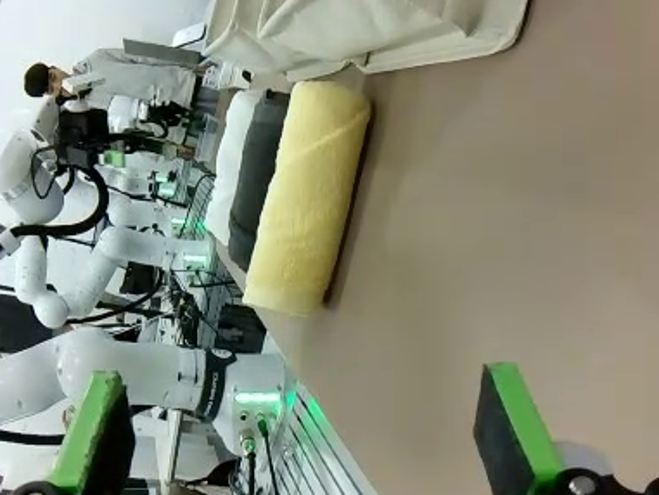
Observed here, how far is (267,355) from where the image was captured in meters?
1.130

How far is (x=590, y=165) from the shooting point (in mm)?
296

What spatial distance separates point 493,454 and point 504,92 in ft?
0.960

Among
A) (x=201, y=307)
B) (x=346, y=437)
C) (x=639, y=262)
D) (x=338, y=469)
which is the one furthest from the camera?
(x=201, y=307)

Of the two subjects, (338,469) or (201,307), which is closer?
(338,469)

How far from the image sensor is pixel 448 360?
38.6 cm

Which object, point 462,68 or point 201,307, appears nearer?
point 462,68

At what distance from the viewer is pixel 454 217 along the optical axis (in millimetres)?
413

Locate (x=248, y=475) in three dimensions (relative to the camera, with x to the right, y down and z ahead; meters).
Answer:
(-0.153, 0.436, 1.144)

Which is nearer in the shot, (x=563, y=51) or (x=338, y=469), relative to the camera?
(x=563, y=51)

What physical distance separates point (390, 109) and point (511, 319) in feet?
0.875

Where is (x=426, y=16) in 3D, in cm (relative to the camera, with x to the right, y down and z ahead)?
(5.8, -13.6, 35.2)

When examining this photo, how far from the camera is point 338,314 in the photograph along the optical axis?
0.569 metres

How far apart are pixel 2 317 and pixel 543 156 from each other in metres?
2.701

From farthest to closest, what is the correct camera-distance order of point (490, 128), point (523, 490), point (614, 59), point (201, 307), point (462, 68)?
1. point (201, 307)
2. point (462, 68)
3. point (490, 128)
4. point (614, 59)
5. point (523, 490)

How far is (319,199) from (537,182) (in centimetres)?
25.1

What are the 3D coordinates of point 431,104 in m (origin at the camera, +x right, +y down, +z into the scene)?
(0.079, -0.109, 0.471)

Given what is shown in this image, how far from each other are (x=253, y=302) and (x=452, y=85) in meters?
0.267

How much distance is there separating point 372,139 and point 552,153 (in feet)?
0.858

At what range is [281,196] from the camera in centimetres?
56.4

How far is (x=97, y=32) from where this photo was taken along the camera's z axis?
166.78 inches

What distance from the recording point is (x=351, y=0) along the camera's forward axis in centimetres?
36.3

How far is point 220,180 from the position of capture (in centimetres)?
88.8
